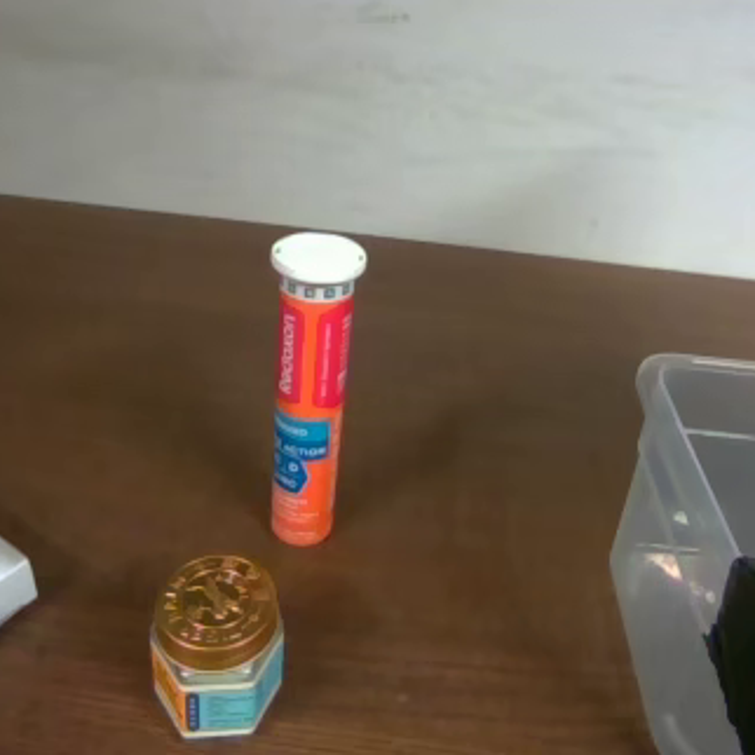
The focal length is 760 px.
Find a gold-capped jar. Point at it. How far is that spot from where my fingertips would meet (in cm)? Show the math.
Where the fingertips would meet: at (349, 603), depth ≈ 9.5 cm
Gold-capped jar: at (216, 617), depth ≈ 23.8 cm
Forward = object depth − fingertip depth = 23.8 − 9.5 = 14.3 cm
Right of the fingertips ≈ -4.3 cm
Down from the fingertips ≈ 5.5 cm
Distance = √(forward² + right² + down²) = √(14.3² + (-4.3)² + 5.5²) = 15.9 cm
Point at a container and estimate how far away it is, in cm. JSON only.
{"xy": [315, 259], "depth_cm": 27.7}
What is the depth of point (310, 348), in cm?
28.5
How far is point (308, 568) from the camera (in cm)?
32.4
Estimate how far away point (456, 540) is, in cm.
34.6
